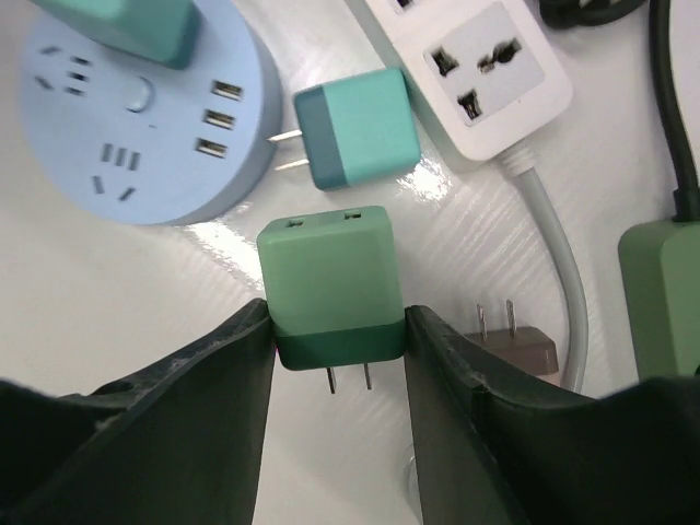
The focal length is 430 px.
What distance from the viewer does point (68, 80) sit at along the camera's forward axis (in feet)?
0.57

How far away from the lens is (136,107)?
6.78 inches

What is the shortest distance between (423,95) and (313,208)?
7.0cm

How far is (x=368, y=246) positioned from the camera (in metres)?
0.12

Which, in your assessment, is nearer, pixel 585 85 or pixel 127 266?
pixel 585 85

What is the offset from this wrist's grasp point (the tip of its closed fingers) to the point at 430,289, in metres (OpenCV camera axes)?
(0.041, -0.005, 0.050)

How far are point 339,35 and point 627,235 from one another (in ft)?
0.51

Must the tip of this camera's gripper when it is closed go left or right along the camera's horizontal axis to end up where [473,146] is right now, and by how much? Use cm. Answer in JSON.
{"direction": "right", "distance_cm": 5.0}

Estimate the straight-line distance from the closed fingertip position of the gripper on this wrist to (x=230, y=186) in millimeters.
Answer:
71

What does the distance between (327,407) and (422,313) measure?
0.342ft

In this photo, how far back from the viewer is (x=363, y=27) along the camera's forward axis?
0.19m

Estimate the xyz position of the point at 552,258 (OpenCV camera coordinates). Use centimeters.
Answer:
(9.2, 0.0, 19.1)

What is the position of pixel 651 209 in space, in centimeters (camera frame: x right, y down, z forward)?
(13.4, -2.2, 18.7)

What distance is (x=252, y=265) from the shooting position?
205 mm

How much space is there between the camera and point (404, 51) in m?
0.16

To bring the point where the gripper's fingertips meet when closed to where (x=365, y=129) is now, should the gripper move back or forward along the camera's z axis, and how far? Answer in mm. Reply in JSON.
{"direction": "forward", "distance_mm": 19}

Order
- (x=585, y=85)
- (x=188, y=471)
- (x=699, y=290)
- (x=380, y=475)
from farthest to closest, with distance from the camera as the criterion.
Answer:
(x=380, y=475)
(x=585, y=85)
(x=699, y=290)
(x=188, y=471)

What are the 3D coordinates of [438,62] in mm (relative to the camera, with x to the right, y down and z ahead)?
(34, -74, 160)

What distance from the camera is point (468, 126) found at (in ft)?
0.53

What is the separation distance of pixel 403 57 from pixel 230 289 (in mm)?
128

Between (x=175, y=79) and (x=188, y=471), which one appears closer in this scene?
(x=188, y=471)

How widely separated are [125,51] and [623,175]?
0.21 metres

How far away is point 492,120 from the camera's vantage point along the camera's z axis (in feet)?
0.53

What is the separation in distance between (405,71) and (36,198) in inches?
7.42

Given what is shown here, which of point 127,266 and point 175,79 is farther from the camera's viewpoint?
point 127,266

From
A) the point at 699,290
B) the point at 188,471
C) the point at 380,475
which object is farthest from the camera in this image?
the point at 380,475

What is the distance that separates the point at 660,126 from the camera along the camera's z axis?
7.20 inches
